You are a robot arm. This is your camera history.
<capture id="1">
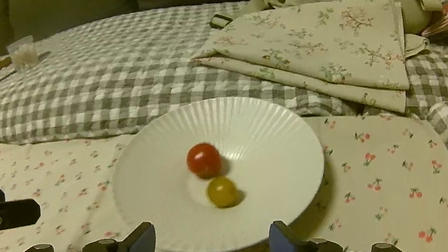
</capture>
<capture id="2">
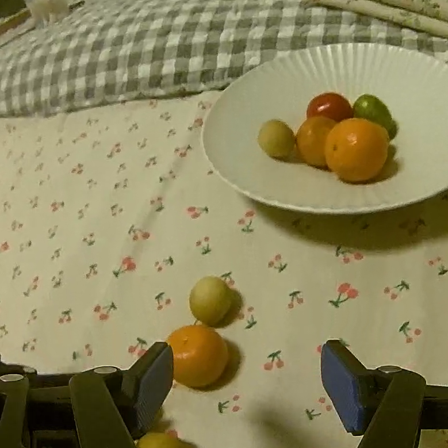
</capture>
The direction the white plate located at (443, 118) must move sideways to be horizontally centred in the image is left.
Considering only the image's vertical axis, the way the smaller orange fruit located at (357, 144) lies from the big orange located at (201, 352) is up.
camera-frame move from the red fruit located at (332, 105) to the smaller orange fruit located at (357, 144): 0.4 cm right, 4.4 cm down and 5.4 cm back
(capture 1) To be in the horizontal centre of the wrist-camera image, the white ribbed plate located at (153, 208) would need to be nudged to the right.
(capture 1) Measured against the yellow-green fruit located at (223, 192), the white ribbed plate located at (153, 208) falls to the left in the image.
